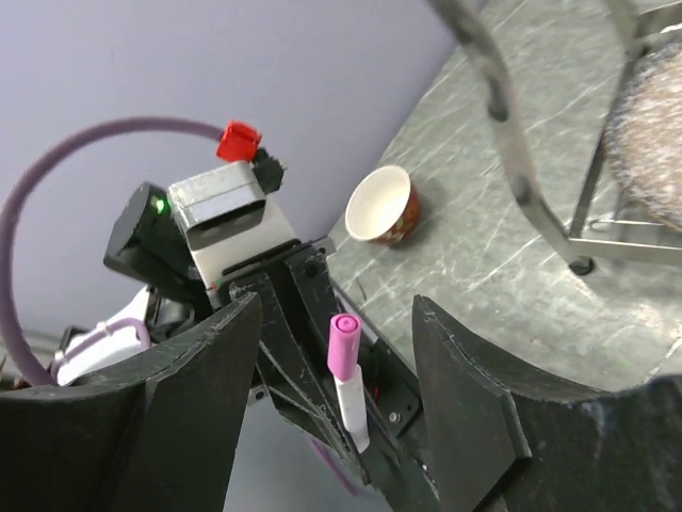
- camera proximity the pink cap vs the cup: pink cap
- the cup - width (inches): 5
